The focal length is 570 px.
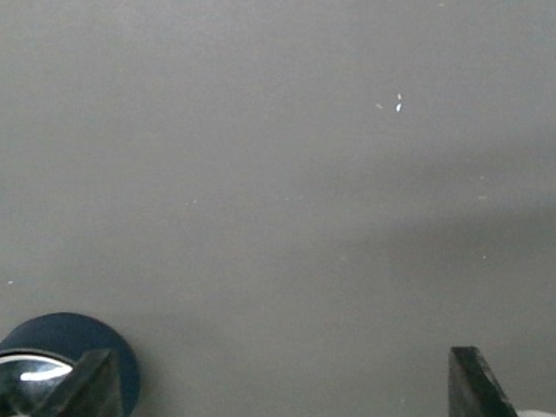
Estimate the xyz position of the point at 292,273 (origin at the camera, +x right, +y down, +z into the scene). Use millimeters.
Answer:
(16, 68, 603)

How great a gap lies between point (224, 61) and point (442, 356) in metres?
0.391

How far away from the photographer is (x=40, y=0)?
21.15 inches

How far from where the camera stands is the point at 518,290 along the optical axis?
0.591m

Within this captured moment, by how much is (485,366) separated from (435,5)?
17.77 inches

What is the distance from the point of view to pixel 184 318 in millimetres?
627

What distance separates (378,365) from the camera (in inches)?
24.74

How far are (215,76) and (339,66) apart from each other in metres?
0.121

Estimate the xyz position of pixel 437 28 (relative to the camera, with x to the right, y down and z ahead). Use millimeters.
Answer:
(151, -171, 518)

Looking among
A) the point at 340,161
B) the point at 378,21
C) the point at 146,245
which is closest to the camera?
the point at 378,21

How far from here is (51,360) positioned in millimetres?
566

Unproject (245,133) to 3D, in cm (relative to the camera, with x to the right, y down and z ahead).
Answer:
(-3.1, -7.5, 56.2)

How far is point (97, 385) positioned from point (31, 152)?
0.494m

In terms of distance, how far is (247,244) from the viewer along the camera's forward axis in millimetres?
597

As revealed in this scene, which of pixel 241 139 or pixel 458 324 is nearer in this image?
pixel 241 139

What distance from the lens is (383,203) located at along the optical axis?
57.4cm

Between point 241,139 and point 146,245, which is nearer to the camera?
point 241,139

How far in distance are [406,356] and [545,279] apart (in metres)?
0.171

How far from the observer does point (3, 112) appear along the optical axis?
57.3 centimetres

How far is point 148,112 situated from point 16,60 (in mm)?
134

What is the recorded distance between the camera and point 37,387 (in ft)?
1.887

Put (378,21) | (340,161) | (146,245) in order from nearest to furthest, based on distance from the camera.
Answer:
1. (378,21)
2. (340,161)
3. (146,245)

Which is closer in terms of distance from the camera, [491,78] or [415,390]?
[491,78]
